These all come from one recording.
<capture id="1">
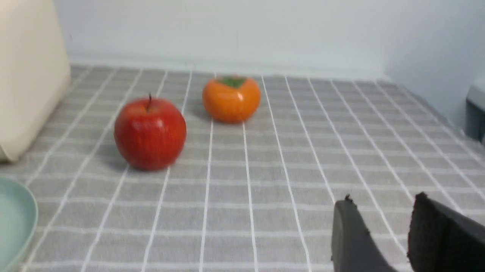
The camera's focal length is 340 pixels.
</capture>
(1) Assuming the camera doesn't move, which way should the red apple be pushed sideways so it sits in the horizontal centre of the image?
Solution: right
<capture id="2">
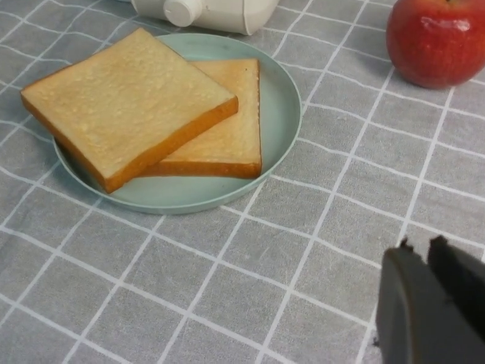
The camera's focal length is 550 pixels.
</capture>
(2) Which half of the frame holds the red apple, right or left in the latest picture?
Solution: right
